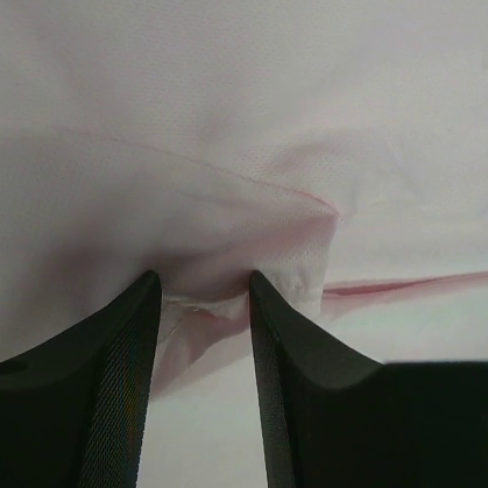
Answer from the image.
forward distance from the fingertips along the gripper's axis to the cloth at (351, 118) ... 2.0 inches
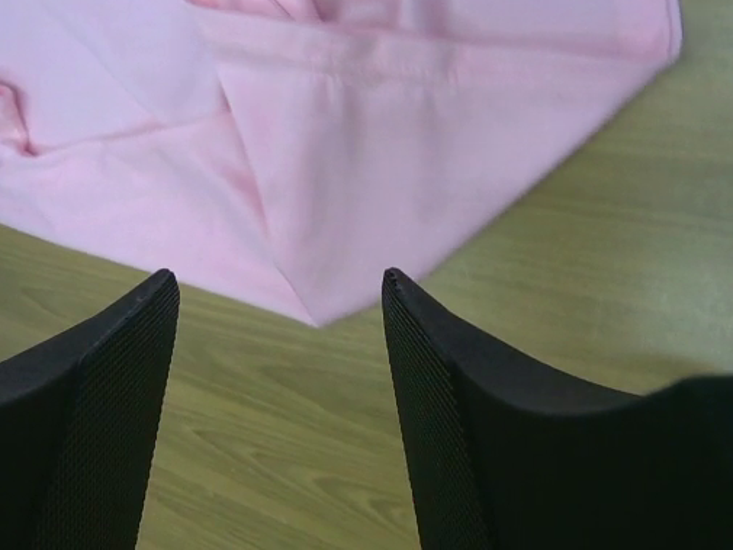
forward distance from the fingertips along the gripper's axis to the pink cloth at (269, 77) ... 5.3 inches
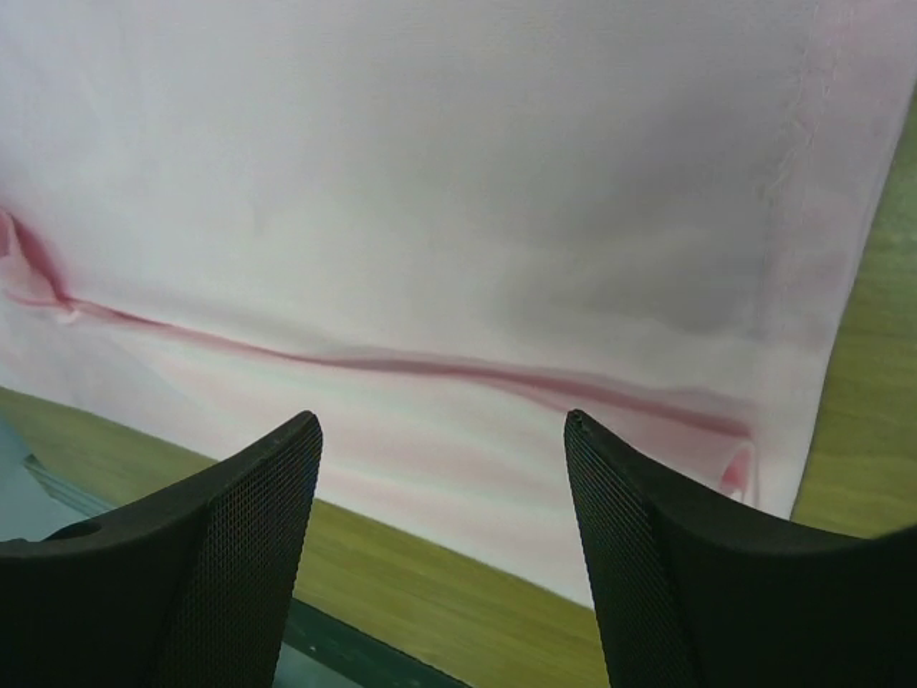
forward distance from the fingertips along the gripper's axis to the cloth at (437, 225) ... 2.5 inches
